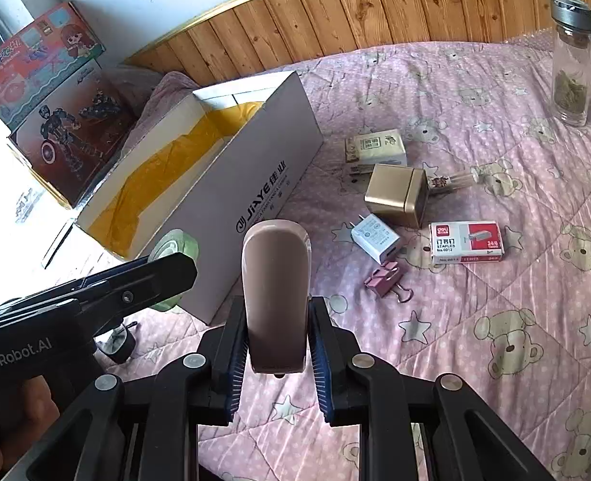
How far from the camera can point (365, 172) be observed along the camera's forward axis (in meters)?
0.350

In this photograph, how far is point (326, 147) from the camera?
16.30 inches

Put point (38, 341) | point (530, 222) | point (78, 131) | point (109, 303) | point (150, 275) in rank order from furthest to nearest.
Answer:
point (78, 131) > point (530, 222) > point (150, 275) > point (109, 303) > point (38, 341)

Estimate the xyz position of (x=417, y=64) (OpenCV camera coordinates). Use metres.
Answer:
(0.250, -0.346, 0.475)

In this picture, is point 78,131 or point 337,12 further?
point 78,131

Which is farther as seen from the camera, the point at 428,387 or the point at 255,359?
the point at 255,359

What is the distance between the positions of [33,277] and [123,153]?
1.540ft

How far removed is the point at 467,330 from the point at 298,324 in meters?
0.184

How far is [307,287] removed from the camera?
102 millimetres

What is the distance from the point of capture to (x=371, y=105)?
44.0cm

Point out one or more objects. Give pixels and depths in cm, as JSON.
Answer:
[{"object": "pink binder clip", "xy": [385, 280], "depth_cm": 25.4}, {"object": "pink stapler", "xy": [274, 296], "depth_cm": 9.9}]

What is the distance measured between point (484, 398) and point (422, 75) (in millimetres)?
515

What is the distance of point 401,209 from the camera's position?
10.17 inches

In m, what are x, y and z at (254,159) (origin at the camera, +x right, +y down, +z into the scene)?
(-0.043, -0.086, 0.306)

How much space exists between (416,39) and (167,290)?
0.713 meters

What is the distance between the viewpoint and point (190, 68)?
2.581ft

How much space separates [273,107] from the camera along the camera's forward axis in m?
0.317

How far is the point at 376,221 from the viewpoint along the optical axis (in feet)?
0.932
